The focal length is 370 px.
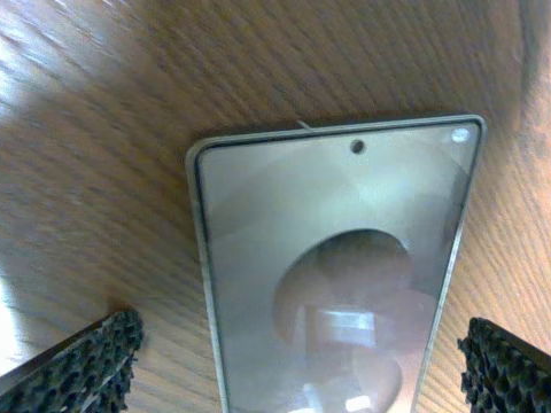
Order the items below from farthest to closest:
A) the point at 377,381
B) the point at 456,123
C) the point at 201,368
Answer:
1. the point at 377,381
2. the point at 201,368
3. the point at 456,123

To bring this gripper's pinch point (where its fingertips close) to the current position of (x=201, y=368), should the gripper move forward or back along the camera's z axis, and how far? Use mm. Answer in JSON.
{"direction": "forward", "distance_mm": 23}

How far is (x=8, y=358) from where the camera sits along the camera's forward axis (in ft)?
0.314

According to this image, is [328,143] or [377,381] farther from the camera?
[377,381]

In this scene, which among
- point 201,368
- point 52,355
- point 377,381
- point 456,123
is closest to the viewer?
point 52,355

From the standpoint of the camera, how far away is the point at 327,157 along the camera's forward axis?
0.294 ft

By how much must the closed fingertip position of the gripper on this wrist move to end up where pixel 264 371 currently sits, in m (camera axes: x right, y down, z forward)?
(-0.011, 0.018, 0.023)

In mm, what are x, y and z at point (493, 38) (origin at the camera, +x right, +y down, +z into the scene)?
(62, -48, 101)

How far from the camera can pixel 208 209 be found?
8.9 cm

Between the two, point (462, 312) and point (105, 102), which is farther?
point (462, 312)

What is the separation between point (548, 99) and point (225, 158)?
4.39 inches

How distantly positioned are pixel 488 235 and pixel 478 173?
3.2cm

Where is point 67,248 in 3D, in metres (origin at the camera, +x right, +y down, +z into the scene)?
(-0.047, 0.010, 0.089)

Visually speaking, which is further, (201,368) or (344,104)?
(201,368)

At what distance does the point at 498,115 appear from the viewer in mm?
114

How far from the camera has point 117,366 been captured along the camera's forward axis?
9.0 cm

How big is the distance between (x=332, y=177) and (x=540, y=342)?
0.627 feet

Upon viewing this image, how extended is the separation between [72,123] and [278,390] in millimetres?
100

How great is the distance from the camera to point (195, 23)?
77 millimetres

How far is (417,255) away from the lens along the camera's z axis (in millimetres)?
114

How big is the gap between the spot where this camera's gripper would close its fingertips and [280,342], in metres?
0.022

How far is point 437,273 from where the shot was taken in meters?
0.122

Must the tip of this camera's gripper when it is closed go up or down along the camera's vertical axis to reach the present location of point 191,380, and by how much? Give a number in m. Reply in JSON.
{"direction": "down", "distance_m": 0.021}

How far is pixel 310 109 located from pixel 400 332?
0.086 metres

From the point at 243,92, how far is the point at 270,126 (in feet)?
0.034

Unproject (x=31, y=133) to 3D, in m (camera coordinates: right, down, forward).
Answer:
(-0.047, -0.014, 0.077)

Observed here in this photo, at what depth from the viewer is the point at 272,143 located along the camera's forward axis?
8.5 cm
